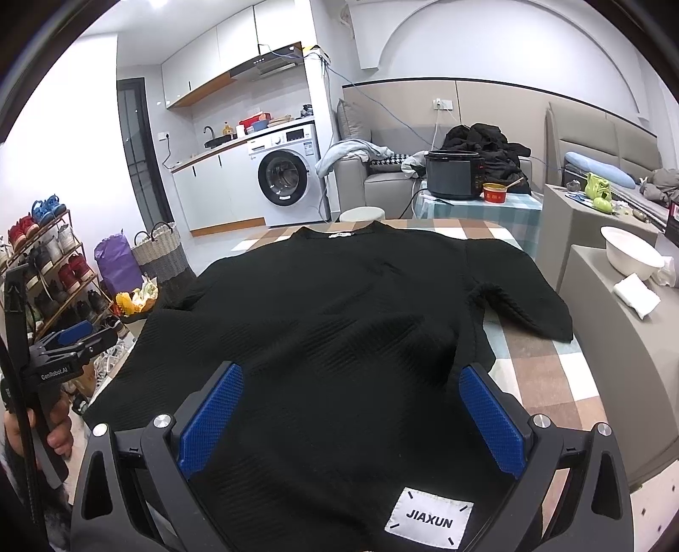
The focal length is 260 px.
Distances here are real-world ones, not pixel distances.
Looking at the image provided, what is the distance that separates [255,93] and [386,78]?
5.769ft

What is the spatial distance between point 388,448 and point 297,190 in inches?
94.67

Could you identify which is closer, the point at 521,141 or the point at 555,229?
the point at 555,229

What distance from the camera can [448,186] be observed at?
116.0cm

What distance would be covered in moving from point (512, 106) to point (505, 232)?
303.7 cm

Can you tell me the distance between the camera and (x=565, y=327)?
0.882 feet

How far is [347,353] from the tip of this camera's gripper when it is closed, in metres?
0.17

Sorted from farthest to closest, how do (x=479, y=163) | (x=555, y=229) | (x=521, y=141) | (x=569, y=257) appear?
1. (x=521, y=141)
2. (x=479, y=163)
3. (x=555, y=229)
4. (x=569, y=257)

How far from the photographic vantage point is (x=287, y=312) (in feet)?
1.22

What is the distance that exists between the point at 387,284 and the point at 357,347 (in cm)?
13.4

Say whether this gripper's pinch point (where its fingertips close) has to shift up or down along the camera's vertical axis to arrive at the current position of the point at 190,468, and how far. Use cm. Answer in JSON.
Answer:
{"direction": "down", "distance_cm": 2.1}

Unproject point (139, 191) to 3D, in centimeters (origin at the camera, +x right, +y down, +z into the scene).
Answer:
(-285.8, -137.7, 244.4)

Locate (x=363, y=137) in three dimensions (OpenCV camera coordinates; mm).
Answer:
(139, -1510, 2194)

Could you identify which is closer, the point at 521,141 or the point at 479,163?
the point at 479,163

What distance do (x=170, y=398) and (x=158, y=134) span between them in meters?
4.09

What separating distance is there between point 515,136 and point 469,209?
2391 mm

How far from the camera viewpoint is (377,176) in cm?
200.5

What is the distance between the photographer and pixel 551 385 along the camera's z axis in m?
0.21

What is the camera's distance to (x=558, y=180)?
2.33 metres

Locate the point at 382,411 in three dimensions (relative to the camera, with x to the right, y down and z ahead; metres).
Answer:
(0.032, 0.114, 0.231)

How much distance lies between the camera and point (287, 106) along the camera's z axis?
2.63m

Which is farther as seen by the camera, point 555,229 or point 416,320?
point 555,229

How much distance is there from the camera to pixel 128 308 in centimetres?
80.3

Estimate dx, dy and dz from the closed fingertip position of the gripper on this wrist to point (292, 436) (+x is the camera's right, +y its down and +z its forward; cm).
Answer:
(-5.6, 10.1, 8.7)

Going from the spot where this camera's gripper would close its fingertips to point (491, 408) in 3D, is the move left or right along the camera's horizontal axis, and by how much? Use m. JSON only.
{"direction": "right", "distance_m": 0.052}

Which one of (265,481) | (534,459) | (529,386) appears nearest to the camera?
(534,459)

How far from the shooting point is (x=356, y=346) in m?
0.30
